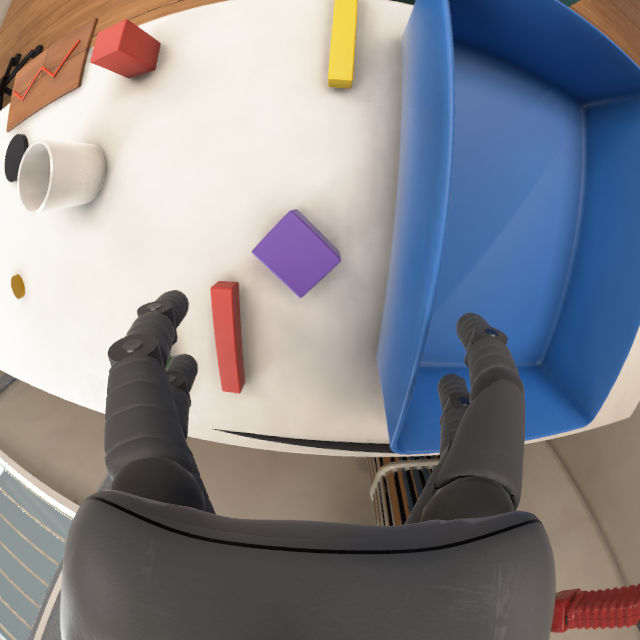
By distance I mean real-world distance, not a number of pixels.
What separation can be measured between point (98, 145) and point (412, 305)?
14.96 inches

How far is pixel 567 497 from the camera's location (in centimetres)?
82.3

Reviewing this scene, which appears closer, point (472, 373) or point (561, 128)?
point (472, 373)

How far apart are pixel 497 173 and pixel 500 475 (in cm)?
28.6

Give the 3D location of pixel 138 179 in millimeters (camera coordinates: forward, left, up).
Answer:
(232, 198, 153)

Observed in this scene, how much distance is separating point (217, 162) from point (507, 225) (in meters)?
0.30

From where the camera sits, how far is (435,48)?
3.83 inches

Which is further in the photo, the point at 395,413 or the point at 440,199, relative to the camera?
the point at 395,413

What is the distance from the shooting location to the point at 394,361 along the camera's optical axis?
214 millimetres

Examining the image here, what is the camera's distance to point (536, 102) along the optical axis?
0.557ft

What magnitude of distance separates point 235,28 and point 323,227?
246 mm

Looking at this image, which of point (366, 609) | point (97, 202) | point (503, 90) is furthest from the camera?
point (97, 202)

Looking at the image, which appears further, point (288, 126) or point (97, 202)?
point (97, 202)

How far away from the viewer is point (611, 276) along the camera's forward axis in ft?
0.59

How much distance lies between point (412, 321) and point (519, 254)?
0.621ft

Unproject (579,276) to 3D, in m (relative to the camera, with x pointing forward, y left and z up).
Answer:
(0.231, -0.314, 0.053)

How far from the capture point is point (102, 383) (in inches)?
13.97

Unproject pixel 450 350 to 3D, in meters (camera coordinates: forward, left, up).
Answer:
(0.296, -0.150, -0.035)

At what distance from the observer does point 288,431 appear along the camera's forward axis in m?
0.37

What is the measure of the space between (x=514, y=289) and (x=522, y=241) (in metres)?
0.06

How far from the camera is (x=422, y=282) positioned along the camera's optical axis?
15.6 cm

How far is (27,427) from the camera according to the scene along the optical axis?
0.92 metres

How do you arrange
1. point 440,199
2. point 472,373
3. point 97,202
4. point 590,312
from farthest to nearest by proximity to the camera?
point 97,202 → point 590,312 → point 440,199 → point 472,373
